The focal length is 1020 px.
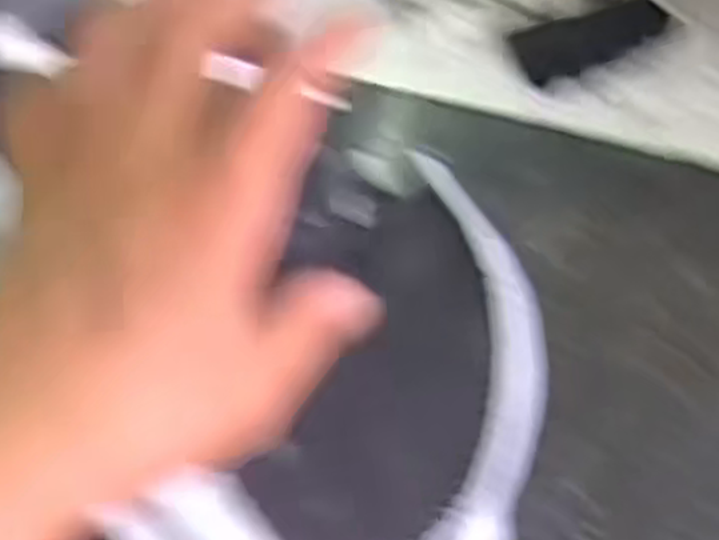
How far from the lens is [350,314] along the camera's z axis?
297 millimetres

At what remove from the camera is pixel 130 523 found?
0.288m

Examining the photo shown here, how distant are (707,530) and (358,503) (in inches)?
6.17

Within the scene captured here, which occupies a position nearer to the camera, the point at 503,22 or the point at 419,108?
the point at 419,108

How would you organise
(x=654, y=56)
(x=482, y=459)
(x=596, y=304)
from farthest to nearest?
(x=654, y=56) → (x=596, y=304) → (x=482, y=459)

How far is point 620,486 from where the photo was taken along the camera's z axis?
414mm

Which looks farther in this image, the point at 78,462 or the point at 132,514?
the point at 132,514

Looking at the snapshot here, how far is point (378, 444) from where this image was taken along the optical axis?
1.173ft

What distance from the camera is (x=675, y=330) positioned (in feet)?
1.515

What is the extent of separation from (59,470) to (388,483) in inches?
6.05

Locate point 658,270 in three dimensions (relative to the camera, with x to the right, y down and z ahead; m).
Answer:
(0.143, 0.000, 0.479)

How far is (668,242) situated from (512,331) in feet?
0.401

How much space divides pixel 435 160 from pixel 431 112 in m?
0.059

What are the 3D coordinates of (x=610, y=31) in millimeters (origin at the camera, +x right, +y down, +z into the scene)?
(150, -143, 602)

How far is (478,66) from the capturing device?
0.558 meters

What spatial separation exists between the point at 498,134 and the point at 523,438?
0.183m

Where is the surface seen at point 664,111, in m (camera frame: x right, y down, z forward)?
(0.178, -0.093, 0.585)

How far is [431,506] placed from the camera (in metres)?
0.365

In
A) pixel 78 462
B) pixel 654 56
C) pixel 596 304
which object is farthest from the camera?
pixel 654 56

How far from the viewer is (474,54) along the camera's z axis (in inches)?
22.38

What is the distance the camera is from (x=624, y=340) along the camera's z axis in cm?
45.8

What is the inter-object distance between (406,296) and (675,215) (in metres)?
0.169

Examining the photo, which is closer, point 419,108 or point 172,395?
point 172,395
